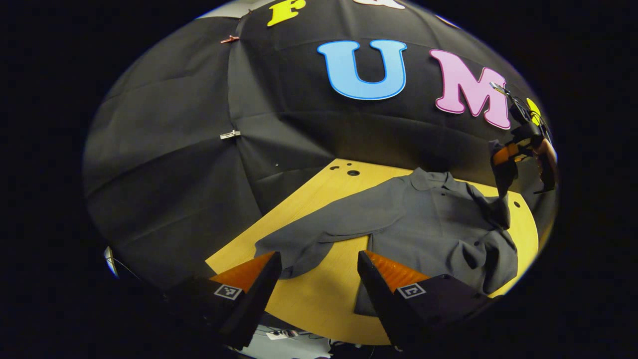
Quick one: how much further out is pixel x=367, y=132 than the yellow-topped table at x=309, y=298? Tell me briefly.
Looks like 40.2 cm.
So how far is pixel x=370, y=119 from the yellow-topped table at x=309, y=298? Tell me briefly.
66.4 cm or so.
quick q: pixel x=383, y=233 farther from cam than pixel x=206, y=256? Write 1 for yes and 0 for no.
0
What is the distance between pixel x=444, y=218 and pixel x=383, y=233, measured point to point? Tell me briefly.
Roughly 20.7 cm in a straight line.
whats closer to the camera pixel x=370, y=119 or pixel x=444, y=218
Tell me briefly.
The closer one is pixel x=444, y=218.
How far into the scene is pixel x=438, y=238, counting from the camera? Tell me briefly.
About 28.4 cm from the camera.
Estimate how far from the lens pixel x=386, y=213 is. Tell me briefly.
Its depth is about 40.5 cm.
